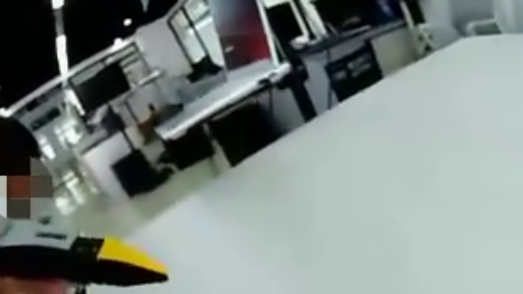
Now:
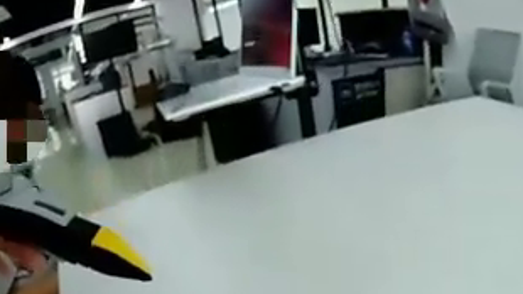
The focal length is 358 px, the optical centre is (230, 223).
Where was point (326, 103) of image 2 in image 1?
[322, 88]
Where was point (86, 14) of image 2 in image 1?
[72, 67]
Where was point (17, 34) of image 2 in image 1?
[11, 103]
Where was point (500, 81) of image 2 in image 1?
[484, 19]
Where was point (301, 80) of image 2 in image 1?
[286, 66]
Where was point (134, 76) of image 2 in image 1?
[135, 114]
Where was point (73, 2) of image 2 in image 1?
[56, 59]
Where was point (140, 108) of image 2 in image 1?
[150, 143]
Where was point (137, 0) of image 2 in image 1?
[117, 42]
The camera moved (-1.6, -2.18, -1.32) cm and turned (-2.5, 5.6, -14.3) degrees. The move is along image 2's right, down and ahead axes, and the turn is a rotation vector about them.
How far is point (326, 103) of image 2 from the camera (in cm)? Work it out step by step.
In image 1: (322, 88)
Lens distortion: too large to triangulate
Depth by eye ~ 194.4 cm
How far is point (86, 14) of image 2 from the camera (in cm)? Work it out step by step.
In image 1: (72, 67)
Lens distortion: too large to triangulate
Depth by eye ~ 414.3 cm
